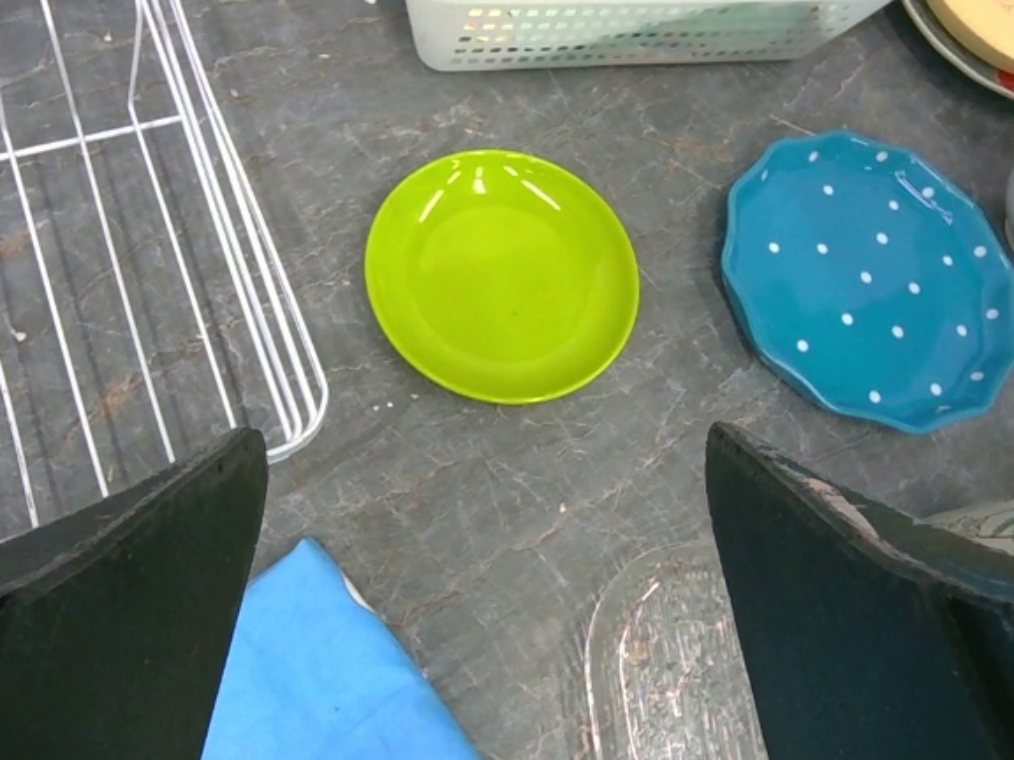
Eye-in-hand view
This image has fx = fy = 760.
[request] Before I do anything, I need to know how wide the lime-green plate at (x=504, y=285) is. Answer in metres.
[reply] 0.150 m
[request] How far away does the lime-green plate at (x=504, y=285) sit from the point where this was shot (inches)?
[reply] It's about 16.6 in away.
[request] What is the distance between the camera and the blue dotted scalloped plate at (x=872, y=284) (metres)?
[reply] 0.464 m.
